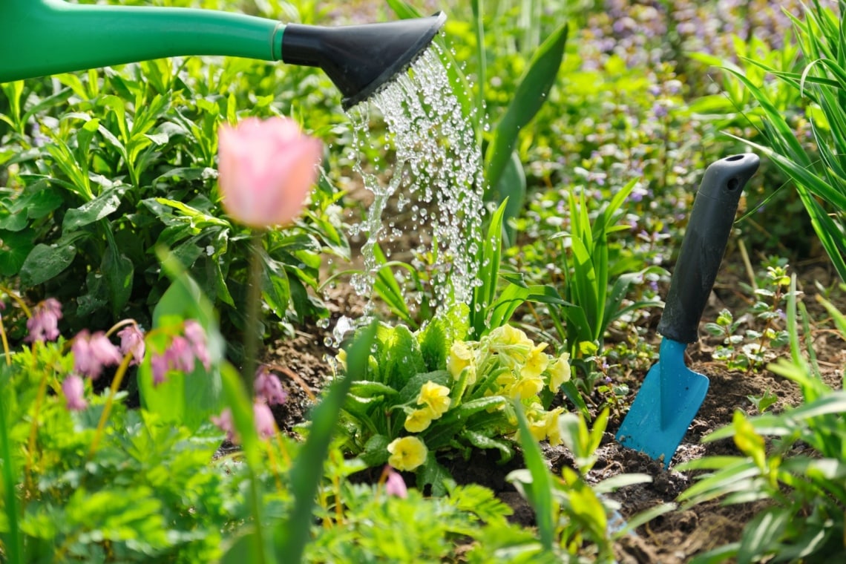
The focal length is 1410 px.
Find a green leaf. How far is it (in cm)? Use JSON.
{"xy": [195, 384], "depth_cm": 97.0}
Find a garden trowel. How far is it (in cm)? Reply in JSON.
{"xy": [685, 313], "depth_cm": 110.6}
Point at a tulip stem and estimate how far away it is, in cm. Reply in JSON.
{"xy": [252, 311], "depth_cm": 83.9}
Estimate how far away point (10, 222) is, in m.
1.179
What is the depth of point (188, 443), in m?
0.927
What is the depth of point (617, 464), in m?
1.123
